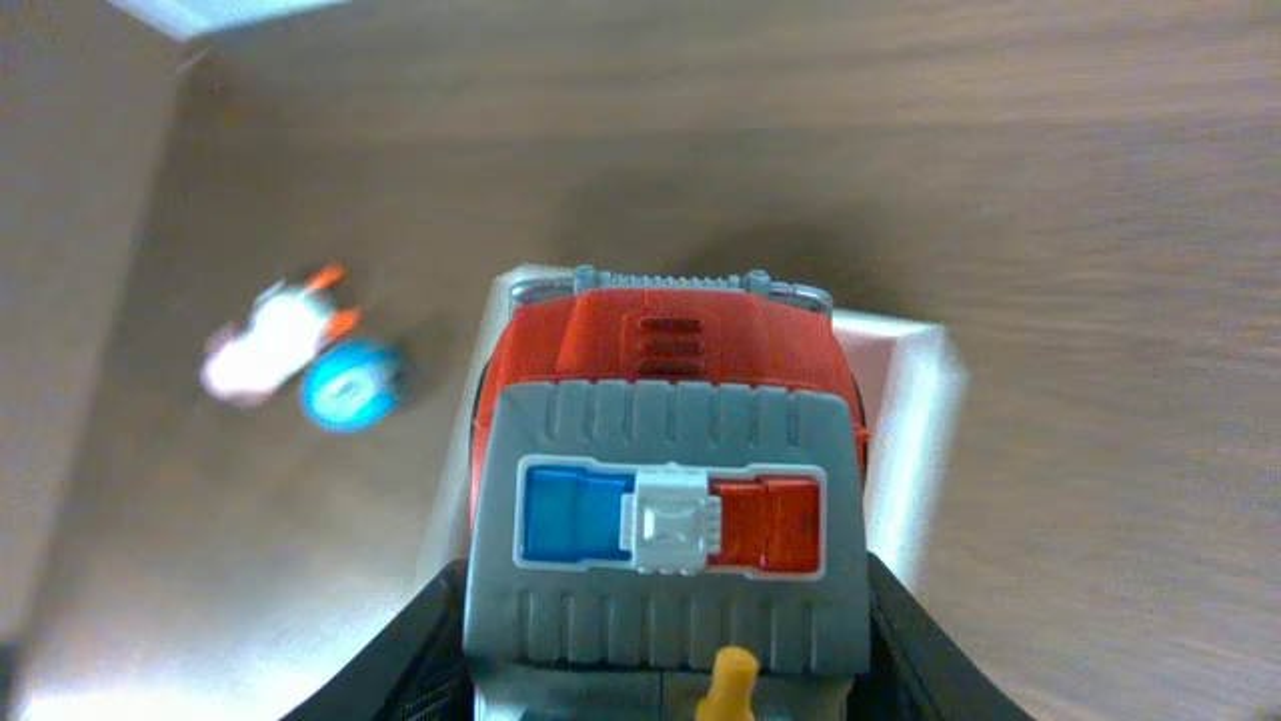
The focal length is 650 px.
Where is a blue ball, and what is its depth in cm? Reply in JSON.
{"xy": [349, 383], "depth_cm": 43.6}
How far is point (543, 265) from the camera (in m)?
0.434
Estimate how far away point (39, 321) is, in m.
0.727
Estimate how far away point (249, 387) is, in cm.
54.0
